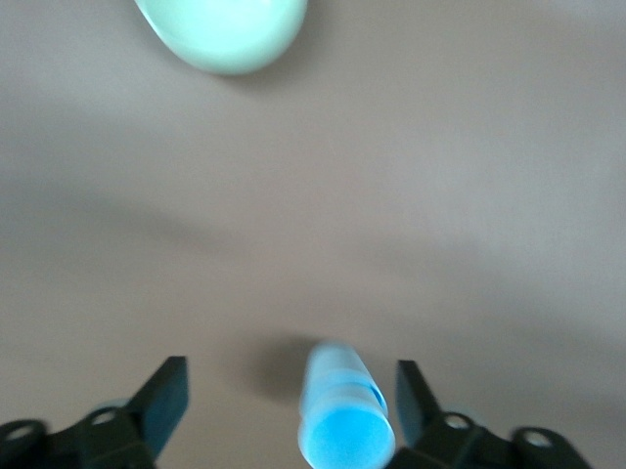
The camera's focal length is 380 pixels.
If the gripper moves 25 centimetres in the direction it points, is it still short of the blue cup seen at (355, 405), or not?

No

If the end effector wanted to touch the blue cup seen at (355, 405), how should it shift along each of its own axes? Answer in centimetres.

4.0 centimetres right / 7.4 centimetres down / 11.4 centimetres forward

